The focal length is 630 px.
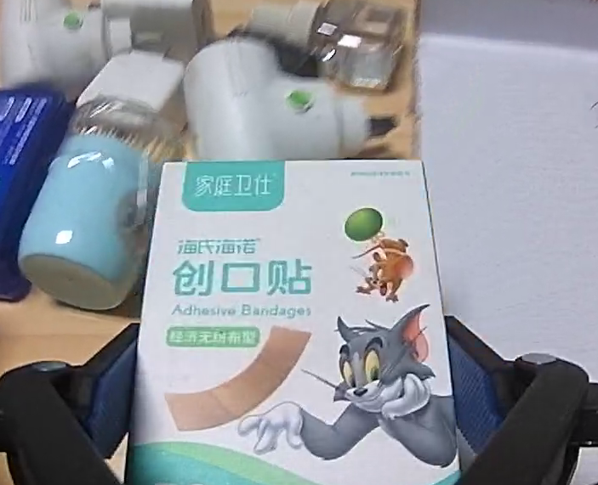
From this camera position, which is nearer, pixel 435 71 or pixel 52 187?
pixel 52 187

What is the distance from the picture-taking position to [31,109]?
9.52 inches

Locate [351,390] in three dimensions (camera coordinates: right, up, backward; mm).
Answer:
(9, -26, -109)

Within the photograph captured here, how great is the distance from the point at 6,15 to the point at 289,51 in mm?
135

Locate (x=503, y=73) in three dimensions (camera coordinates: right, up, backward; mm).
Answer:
(101, 81, -292)

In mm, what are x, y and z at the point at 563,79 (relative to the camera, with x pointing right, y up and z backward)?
(131, 78, -286)

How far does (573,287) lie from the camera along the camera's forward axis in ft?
0.725

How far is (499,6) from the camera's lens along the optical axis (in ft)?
0.944

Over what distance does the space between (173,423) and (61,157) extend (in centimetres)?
13.6

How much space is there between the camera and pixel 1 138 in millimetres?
232

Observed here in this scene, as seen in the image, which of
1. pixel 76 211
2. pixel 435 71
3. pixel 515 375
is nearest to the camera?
pixel 515 375

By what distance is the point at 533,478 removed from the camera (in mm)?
65

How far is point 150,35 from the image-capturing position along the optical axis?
286 millimetres

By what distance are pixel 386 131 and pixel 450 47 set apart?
0.073m

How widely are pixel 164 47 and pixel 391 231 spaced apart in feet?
0.676

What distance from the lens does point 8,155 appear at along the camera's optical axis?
226 millimetres

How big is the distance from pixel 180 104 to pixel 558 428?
211 millimetres

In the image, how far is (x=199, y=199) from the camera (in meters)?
0.128

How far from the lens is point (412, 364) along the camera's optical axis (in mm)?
111

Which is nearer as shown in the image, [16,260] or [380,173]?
[380,173]

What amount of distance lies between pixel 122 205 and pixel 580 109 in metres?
0.209

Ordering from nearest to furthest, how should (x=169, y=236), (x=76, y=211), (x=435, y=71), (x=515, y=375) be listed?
(x=515, y=375) → (x=169, y=236) → (x=76, y=211) → (x=435, y=71)
